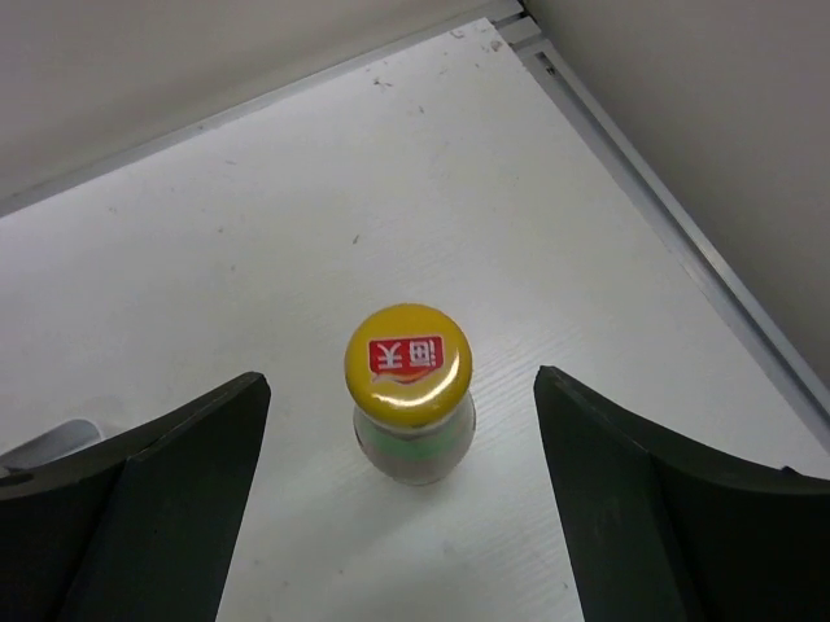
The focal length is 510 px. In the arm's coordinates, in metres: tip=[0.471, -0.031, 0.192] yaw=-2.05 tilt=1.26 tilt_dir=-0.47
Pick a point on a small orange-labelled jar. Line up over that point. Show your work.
Small orange-labelled jar: pixel (407, 355)
Spot straight below the gripper: (400, 381)
Offset right in the picture ≈ 0.003 m
Offset up in the picture ≈ 0.000 m
Picture right, in the arm's axes = (cos(yaw), sin(yaw)) = (cos(-2.05), sin(-2.05)) = (-0.461, -0.887)
Picture up, in the arm's axes = (-sin(yaw), cos(yaw)) = (0.887, -0.461)
Move = offset right × picture right + offset up × picture up = 0.003 × (-0.461, -0.887) + 0.000 × (0.887, -0.461) = (-0.001, -0.003) m
Target = tip + move = (0.471, -0.031) + (-0.001, -0.003) = (0.470, -0.034) m
Length of the move = √((-0.001)² + (-0.003)²) = 0.003 m
Lined up before moving (within 0.02 m)? 0.003 < 0.02, so yes
